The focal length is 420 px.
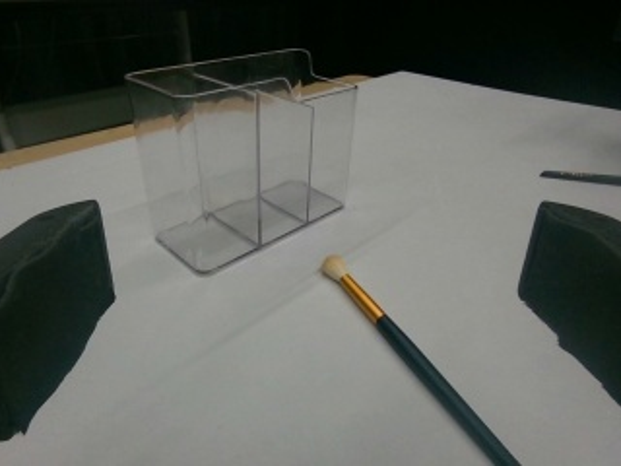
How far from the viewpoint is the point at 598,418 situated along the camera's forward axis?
17.2 cm

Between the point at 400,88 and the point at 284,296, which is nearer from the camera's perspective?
the point at 284,296

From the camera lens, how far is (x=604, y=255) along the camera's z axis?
7.4cm

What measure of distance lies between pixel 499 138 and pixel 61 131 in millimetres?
1641

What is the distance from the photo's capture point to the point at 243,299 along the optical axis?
22.1 centimetres

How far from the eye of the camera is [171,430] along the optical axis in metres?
0.156

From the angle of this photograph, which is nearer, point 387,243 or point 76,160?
point 387,243

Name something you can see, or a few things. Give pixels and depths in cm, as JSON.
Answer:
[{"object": "makeup brush", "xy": [620, 179], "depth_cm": 36.0}, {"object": "organiser", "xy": [259, 193], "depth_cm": 23.0}]

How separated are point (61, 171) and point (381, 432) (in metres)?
0.329

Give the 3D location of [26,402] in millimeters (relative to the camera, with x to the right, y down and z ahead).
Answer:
(-43, 26, 60)

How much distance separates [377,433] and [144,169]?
0.591ft

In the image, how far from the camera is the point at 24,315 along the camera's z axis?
60 mm

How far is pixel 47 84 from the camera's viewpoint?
156.6cm

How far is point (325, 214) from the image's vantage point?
11.58 inches

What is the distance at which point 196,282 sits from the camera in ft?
0.757

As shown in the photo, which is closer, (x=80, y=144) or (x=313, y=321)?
(x=313, y=321)

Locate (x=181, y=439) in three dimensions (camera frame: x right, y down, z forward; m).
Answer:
(-0.048, 0.077, 0.153)

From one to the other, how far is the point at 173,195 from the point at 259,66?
0.355 feet
